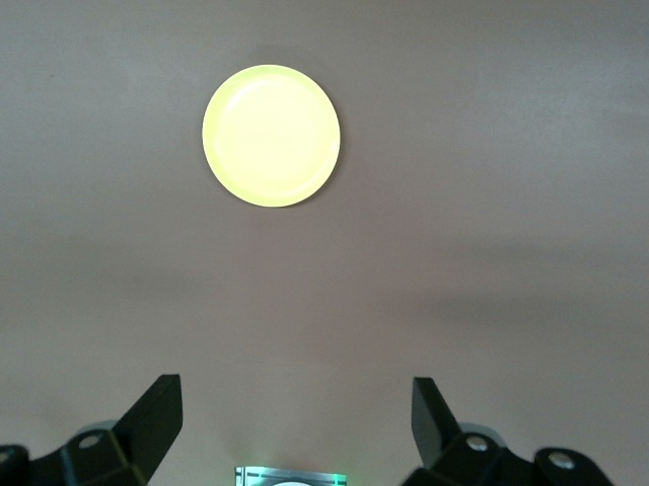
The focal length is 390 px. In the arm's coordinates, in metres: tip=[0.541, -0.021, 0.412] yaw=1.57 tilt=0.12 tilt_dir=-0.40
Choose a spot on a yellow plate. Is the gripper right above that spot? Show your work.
Yellow plate: at (271, 137)
Where the gripper would land: (329, 222)
Error right in the picture ≈ -0.079 m
Error up in the picture ≈ 0.120 m
Picture right, in the arm's axes = (cos(yaw), sin(yaw)) = (cos(1.57), sin(1.57)) = (0.001, 1.000)
Picture up, in the arm's axes = (-sin(yaw), cos(yaw)) = (-1.000, 0.001)
Move = error right × picture right + error up × picture up = -0.079 × (0.001, 1.000) + 0.120 × (-1.000, 0.001) = (-0.120, -0.079) m
Target = tip + move = (0.541, -0.021) + (-0.120, -0.079) = (0.421, -0.100) m
Distance to move = √((-0.120)² + (-0.079)²) = 0.144 m
Lined up (within 0.02 m)? 0.144 ≥ 0.02, so no
